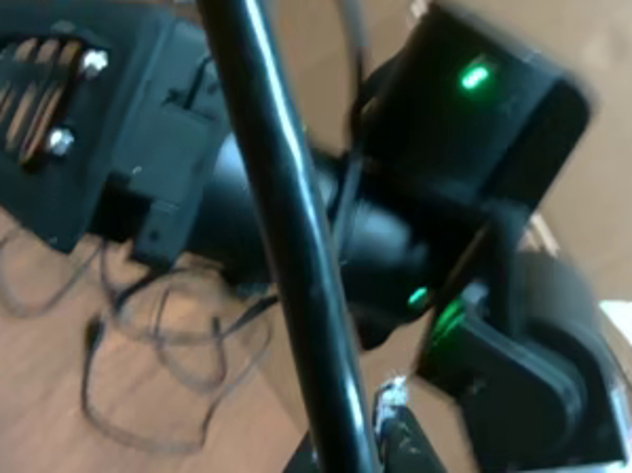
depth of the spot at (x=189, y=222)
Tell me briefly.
Close to 198 mm.
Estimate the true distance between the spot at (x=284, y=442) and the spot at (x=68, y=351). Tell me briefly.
About 357 mm.
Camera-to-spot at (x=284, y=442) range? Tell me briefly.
Depth: 966 mm.
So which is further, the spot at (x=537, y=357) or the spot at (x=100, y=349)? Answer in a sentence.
The spot at (x=100, y=349), it's more distant.
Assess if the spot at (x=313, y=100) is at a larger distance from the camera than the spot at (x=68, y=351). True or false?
true
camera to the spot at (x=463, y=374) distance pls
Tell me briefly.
238 mm or so.
